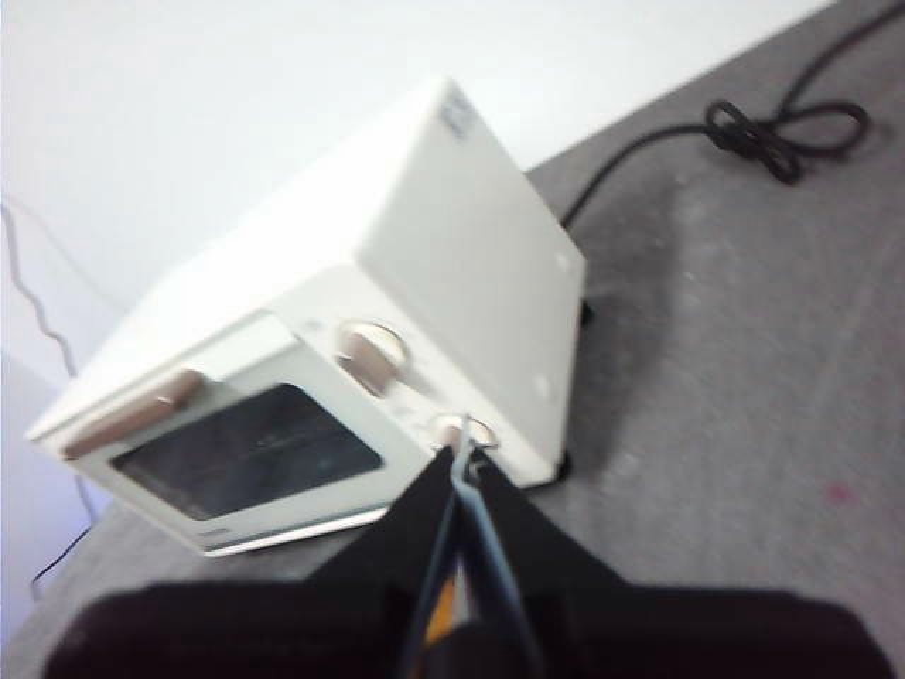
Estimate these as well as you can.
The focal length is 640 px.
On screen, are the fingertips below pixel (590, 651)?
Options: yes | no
no
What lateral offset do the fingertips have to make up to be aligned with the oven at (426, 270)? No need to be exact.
left 19 mm
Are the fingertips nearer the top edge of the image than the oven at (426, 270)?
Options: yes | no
no
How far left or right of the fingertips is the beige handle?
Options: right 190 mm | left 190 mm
left 190 mm
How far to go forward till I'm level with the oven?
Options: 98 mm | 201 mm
201 mm
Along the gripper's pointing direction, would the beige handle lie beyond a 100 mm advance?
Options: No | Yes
Yes
